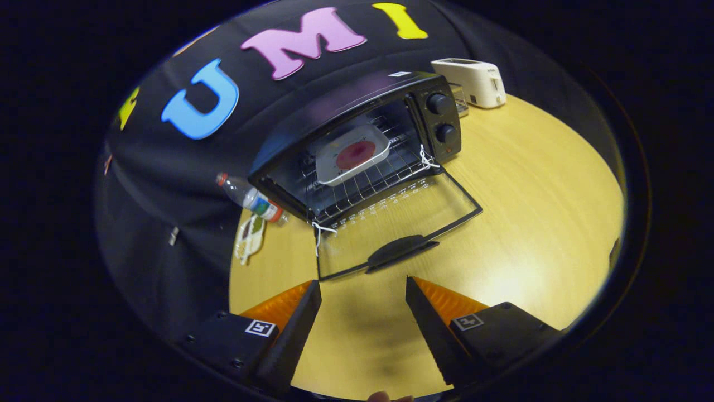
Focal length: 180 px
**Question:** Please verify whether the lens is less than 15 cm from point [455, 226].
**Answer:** no

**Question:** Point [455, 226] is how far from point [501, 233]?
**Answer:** 7.8 cm

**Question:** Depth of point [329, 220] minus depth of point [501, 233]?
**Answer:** 14.4 cm

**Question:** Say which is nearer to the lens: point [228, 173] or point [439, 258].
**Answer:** point [439, 258]

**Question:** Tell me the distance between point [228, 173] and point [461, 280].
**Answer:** 85.8 cm

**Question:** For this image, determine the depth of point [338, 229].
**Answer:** 36.5 cm

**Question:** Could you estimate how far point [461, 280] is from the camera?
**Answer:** 21.0 cm

